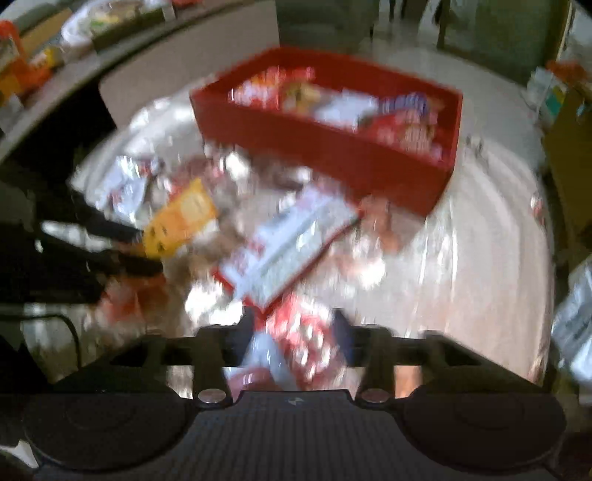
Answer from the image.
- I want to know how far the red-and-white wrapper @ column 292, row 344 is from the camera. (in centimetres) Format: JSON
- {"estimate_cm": 20.2}
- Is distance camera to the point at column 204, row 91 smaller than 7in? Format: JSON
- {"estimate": false}
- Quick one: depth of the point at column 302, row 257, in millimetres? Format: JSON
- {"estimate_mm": 221}
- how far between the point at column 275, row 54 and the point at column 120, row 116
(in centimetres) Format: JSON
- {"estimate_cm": 27.4}
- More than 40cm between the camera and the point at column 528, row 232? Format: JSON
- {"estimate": false}
